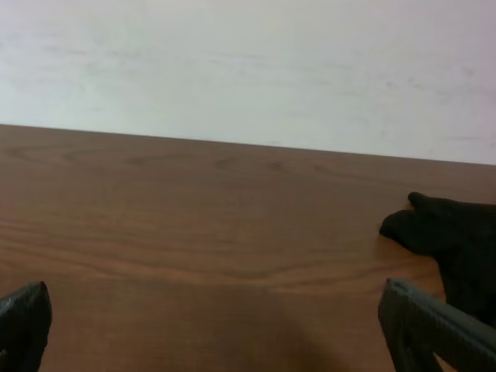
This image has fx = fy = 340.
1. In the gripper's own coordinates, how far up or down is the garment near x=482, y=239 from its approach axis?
Down 141 mm
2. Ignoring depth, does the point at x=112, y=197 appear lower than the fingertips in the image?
No
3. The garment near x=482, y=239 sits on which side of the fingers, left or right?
Right
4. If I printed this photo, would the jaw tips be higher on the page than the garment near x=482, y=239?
No
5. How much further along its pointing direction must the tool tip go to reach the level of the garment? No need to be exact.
247 mm
